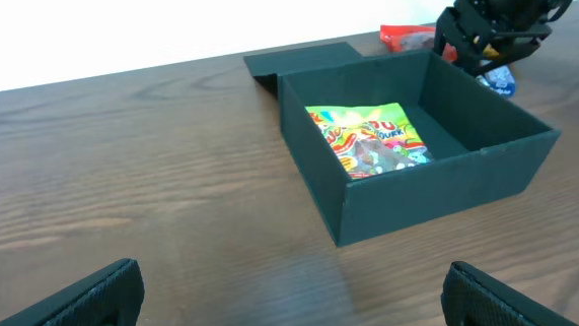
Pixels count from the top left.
Range to the spot at pixel [128, 49]? Use cm. Leave out the unit.
55.8
Estimate how far from the lens the spot at pixel [185, 79] is. Use cm. Leave out the unit.
52.9
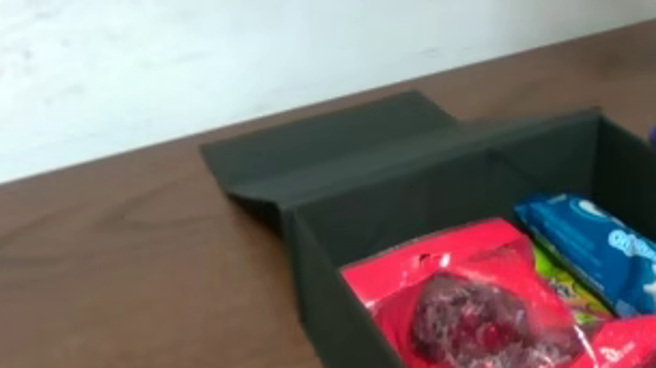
Range to the spot at pixel [383, 220]? Use cm. Leave out the unit.
37.0
Estimate how far from the lens the spot at pixel [639, 102] is. Use cm. Leave out the unit.
58.7
